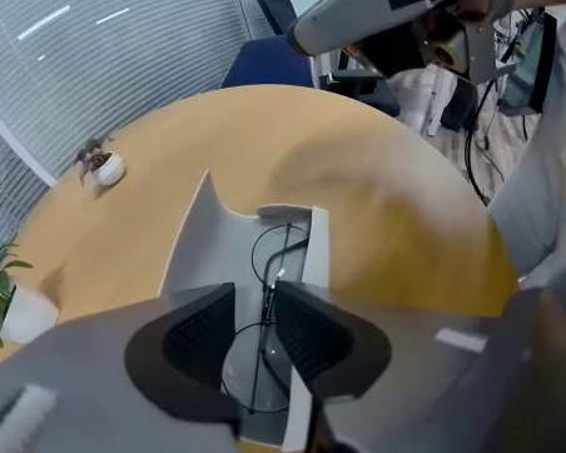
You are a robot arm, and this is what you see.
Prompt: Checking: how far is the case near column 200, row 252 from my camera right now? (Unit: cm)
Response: 14.3 centimetres

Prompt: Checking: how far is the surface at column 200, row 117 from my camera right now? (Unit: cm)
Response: 33.1 centimetres

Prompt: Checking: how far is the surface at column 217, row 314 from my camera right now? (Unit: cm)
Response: 8.3 centimetres

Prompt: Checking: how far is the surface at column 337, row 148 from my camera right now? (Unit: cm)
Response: 21.1 centimetres

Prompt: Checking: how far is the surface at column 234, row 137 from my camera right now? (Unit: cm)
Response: 26.1 centimetres

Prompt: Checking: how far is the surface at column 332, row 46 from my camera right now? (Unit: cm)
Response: 7.6 centimetres

